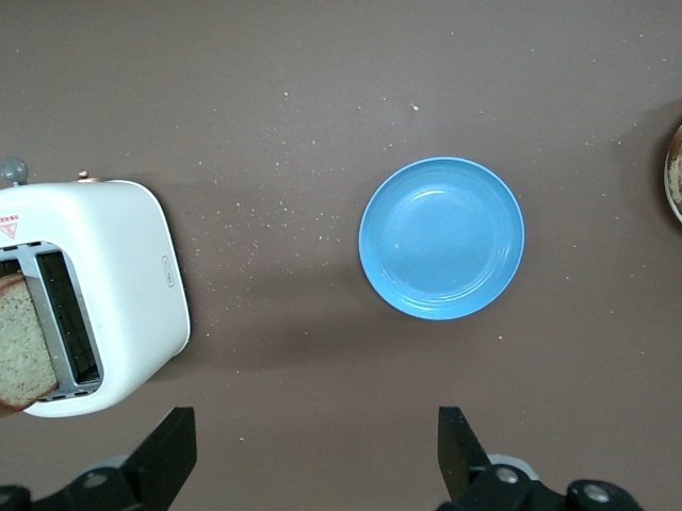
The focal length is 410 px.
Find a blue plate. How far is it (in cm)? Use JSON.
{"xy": [441, 228], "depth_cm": 51.0}
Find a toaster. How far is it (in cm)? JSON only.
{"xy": [88, 242], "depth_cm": 36.6}
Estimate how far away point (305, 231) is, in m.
0.52
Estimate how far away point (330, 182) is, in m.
0.51
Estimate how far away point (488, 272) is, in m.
0.51
